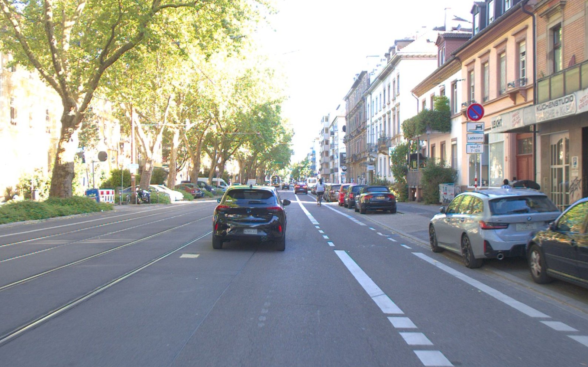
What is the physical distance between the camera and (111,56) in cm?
2959

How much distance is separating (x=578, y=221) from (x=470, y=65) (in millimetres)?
26050

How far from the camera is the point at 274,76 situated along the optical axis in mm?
61177

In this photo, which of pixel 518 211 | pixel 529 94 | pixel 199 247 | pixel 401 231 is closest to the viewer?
pixel 518 211

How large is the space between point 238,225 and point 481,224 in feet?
16.5

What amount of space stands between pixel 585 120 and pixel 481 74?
454 inches

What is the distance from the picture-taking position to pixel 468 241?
12.0 metres

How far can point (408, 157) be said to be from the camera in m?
43.6

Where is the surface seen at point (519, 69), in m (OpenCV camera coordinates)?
(9.91, -4.79, 26.50)

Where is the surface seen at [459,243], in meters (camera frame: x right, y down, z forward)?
(3.48, 1.21, 12.69)

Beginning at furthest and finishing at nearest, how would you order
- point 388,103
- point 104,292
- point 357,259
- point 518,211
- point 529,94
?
point 388,103 → point 529,94 → point 357,259 → point 518,211 → point 104,292

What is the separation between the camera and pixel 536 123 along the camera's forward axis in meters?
20.1

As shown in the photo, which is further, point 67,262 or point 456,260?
point 456,260

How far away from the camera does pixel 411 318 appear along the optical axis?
6886 millimetres

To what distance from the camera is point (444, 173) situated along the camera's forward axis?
116ft

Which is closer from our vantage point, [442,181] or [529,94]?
[529,94]

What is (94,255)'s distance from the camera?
12.2 metres

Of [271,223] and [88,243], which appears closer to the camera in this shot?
[271,223]

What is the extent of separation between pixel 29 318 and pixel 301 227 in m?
15.0

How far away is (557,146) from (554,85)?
14.0 ft

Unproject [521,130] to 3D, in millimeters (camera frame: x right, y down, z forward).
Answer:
(9086, -2032, 24137)

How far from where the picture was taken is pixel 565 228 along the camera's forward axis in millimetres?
8823

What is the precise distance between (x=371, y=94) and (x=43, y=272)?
65916mm
